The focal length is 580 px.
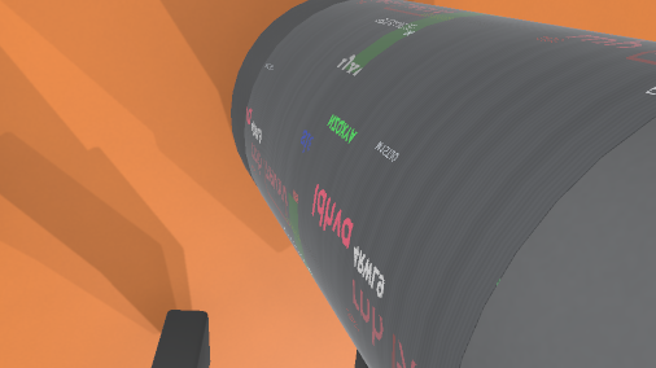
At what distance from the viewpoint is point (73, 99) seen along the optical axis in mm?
114

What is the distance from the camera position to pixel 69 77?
0.112 meters

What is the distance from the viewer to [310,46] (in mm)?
96

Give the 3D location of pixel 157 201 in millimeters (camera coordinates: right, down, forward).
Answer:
(-38, 4, 128)

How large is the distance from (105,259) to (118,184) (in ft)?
0.060

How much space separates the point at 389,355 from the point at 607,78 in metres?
0.031

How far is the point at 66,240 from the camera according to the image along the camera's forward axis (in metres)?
0.124

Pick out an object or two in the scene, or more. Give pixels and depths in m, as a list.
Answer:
- bottle (493, 196): 0.047 m

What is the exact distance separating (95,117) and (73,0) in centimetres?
2.3

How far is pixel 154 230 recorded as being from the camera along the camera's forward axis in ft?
0.426

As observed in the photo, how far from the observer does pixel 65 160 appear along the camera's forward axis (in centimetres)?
11.8

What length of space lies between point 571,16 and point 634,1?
0.064ft

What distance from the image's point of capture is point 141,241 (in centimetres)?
13.0

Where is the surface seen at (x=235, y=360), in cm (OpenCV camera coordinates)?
(-2.4, 4.6, 15.0)

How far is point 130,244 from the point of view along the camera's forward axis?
129 millimetres
